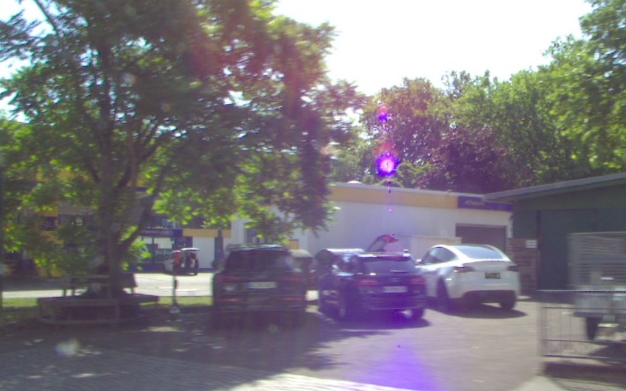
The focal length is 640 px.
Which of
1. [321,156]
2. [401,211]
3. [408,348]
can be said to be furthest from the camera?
[401,211]

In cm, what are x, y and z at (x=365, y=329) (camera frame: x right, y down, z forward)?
(102, 248, 1210)

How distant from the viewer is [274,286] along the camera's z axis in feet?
40.1

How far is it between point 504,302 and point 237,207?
810 cm

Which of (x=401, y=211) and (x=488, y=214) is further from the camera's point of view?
(x=488, y=214)

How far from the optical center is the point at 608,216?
63.7ft

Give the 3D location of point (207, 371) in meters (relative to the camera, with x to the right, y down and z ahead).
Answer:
(-1.34, 2.18, 8.24)

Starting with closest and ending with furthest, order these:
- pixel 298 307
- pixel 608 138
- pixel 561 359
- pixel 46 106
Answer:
pixel 561 359, pixel 298 307, pixel 46 106, pixel 608 138

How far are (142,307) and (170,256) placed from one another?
4085 cm

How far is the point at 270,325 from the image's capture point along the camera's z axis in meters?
13.1

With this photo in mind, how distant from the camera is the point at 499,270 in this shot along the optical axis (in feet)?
48.3

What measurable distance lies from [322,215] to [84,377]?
871 cm

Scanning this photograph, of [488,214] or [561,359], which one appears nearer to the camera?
[561,359]

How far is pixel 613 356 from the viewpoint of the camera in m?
7.47

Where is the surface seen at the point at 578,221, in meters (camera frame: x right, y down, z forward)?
(8.72, 0.79, 20.07)

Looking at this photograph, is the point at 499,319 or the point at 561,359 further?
the point at 499,319

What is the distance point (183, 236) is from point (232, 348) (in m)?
47.0

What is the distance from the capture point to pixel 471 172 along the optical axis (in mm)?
38143

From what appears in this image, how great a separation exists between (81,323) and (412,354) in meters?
7.26

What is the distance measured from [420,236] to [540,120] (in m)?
19.7

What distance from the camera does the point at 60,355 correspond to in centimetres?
973

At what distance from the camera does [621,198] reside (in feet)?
63.0

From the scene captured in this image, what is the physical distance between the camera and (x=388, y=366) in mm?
8193
